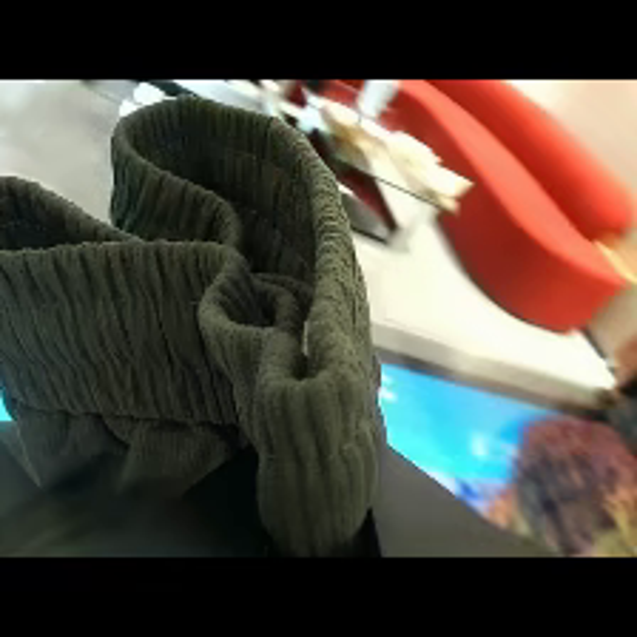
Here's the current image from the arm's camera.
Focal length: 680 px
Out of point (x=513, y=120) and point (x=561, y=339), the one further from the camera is point (x=513, y=120).
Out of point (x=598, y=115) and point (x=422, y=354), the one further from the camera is point (x=598, y=115).
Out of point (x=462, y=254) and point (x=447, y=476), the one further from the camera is point (x=462, y=254).
